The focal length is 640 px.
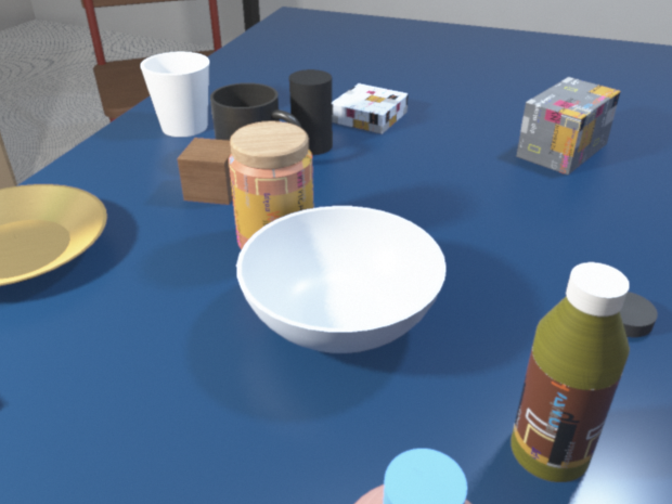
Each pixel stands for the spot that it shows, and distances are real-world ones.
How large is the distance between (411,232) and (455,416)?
16.4cm

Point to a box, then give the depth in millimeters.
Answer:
[567, 125], 703 millimeters

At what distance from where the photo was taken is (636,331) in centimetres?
50.6

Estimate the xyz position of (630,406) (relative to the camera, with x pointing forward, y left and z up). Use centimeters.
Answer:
(45.3, -21.1, -11.1)

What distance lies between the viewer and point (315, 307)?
538 mm

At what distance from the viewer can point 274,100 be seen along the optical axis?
705mm

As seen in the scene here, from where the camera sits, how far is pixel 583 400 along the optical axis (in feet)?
1.18

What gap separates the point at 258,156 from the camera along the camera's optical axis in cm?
53.1

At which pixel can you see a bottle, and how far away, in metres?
[572, 376], 0.351 metres

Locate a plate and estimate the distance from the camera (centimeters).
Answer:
(11,234), 62.8 centimeters

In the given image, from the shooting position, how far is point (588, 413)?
14.39 inches

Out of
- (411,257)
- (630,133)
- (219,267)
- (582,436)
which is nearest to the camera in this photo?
(582,436)

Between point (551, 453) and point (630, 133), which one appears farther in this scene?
point (630, 133)

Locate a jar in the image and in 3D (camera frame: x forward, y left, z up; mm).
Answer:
[269,175], at (539, 56, 65)

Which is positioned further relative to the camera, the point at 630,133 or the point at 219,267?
the point at 630,133

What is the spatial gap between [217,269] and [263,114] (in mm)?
201

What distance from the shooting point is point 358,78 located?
97.8cm

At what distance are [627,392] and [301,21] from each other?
97.6 centimetres

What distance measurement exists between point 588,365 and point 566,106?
450 millimetres

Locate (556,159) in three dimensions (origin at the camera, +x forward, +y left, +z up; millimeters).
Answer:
(731, -255, 107)

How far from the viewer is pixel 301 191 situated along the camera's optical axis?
561 mm
